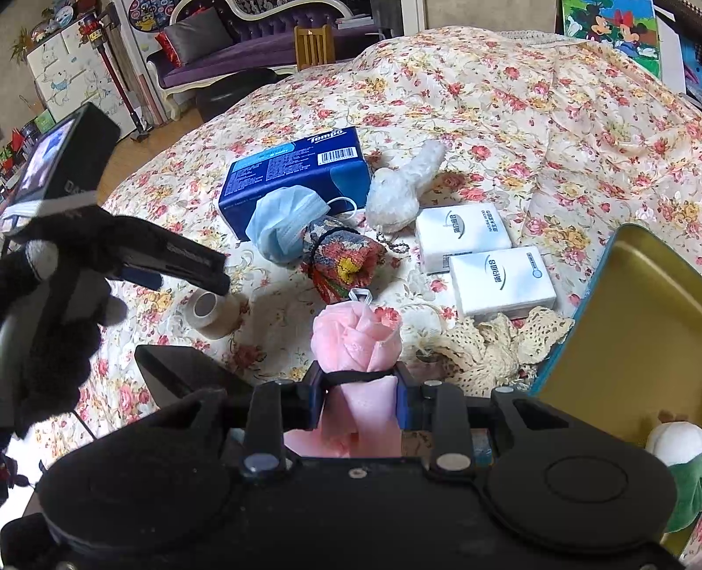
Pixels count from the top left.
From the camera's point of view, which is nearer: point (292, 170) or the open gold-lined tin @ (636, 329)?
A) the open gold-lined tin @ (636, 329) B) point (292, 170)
A
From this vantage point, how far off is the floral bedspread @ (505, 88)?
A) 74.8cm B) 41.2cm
B
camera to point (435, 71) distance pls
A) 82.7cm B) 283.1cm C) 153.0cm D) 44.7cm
D
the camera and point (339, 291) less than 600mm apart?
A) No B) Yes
B
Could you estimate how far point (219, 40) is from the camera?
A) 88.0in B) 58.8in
B
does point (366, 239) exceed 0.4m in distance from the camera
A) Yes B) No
B
